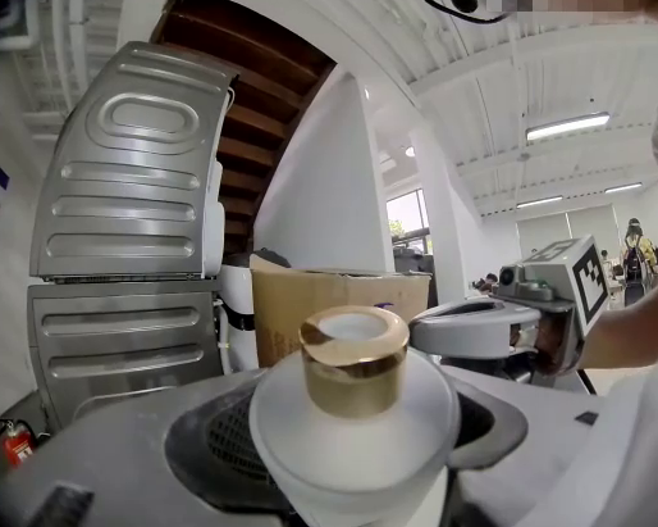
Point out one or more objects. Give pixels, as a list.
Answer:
- bottle (352,454)
- gold cap (355,360)

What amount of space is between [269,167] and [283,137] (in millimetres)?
312

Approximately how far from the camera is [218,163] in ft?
2.22

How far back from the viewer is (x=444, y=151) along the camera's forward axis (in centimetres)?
238.5

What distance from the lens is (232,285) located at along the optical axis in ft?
3.93

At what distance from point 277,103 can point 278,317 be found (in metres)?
1.69

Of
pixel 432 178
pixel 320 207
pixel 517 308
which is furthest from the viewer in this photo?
pixel 432 178

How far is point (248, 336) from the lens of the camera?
3.911 feet

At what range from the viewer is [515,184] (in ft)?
9.88

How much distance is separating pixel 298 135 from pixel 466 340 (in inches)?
84.04

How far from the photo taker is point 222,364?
483mm

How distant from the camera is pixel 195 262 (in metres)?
0.48

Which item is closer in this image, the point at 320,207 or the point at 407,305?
the point at 407,305

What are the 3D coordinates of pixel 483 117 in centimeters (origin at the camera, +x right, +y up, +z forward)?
(189.2, 189.9, 164.8)

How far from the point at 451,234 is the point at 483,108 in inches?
70.64

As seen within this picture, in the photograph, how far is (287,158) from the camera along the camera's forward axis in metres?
1.86

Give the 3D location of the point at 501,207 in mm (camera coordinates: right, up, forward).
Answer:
(4734, 1631, 4044)

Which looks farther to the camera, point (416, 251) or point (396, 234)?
point (396, 234)
